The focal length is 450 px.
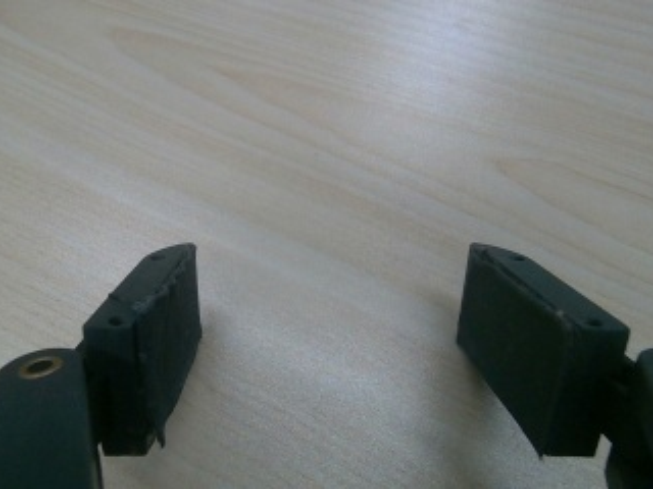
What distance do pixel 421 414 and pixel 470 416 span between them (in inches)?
0.43

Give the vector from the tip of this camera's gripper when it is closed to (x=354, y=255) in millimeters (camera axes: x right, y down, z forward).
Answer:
(8, -3, 7)

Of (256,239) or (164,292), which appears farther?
(256,239)

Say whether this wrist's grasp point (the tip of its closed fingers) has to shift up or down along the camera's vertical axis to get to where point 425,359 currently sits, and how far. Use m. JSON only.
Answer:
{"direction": "down", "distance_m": 0.021}

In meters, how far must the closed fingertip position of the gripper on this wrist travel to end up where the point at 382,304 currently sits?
0.017

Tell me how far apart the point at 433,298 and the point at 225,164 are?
2.80 inches

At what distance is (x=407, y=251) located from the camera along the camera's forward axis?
0.399 feet

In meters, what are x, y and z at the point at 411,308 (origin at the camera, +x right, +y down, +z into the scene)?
(0.021, 0.016, 0.113)

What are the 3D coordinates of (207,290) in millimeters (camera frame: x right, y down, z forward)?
(-31, 12, 111)

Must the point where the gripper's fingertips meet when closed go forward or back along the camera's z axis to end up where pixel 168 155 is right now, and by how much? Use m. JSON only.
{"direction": "forward", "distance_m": 0.019}

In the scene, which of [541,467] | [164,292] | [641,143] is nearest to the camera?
[164,292]

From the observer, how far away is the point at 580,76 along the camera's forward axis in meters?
0.163

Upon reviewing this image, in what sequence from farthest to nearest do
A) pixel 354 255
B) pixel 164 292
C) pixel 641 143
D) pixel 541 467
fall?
pixel 641 143
pixel 354 255
pixel 541 467
pixel 164 292

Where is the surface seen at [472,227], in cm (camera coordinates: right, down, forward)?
(4.0, -0.5, 12.7)

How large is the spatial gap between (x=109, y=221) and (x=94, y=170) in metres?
0.020

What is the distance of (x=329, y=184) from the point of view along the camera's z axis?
5.16 inches

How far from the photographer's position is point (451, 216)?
0.128 metres

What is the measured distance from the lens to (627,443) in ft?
0.208

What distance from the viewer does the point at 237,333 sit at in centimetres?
10.6

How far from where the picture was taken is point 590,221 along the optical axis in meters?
0.131

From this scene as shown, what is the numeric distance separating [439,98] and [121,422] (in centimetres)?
13.5

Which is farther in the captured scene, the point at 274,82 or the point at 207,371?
the point at 274,82

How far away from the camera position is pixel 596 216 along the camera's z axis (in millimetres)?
132

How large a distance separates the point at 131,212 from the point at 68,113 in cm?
4.8

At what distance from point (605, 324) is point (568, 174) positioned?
8.8 centimetres

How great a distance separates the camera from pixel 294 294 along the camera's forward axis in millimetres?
113
